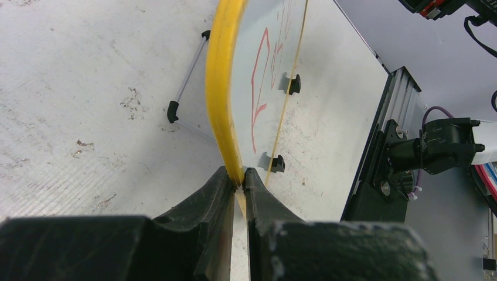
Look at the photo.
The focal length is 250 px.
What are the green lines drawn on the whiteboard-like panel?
The lines drawn on the panel are red, not green.

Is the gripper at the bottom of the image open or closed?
Nearly closed, gripping an edge

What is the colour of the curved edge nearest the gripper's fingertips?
Yellow-orange

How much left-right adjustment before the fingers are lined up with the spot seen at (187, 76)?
Left 73 millimetres

